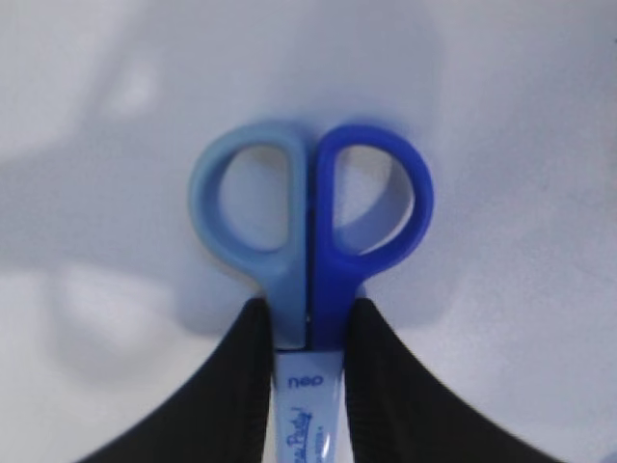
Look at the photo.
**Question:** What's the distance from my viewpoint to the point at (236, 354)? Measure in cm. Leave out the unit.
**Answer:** 9.0

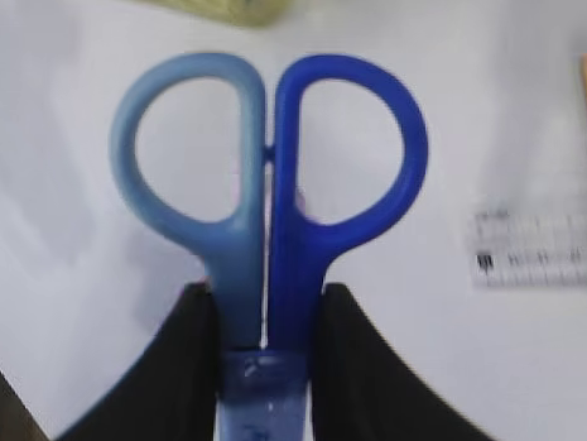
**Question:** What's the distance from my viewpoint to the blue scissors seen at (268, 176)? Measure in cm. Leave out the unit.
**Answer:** 10.7

